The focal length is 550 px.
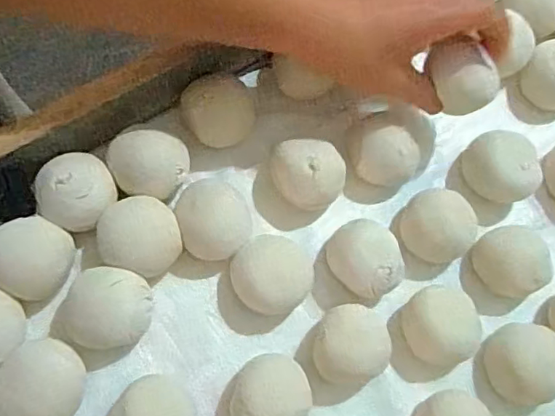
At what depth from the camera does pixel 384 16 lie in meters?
0.352

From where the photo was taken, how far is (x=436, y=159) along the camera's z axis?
1.511 ft

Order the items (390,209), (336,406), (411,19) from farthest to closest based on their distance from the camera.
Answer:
(390,209), (336,406), (411,19)

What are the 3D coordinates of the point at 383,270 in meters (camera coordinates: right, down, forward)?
(0.072, 0.043, 0.379)

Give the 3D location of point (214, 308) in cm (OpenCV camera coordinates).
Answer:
(-4.6, 7.3, 39.7)

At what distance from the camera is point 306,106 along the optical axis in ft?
1.462

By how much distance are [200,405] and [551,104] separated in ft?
1.221

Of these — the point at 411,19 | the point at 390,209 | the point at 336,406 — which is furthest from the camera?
the point at 390,209

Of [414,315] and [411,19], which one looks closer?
[411,19]

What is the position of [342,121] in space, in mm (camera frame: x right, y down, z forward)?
(52, -70, 448)

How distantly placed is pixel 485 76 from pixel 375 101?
0.089 meters

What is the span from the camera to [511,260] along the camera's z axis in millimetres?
412

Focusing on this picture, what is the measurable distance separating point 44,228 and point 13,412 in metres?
0.117

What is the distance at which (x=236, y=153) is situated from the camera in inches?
16.69

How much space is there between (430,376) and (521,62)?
268mm

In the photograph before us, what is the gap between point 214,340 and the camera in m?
0.390

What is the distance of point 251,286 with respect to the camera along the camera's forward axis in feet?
1.217

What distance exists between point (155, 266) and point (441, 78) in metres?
0.240

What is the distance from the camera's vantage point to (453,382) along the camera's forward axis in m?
0.401

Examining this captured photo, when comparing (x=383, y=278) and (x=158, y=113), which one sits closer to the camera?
(x=383, y=278)

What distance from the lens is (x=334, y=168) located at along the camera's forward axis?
390mm

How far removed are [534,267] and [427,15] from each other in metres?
0.195
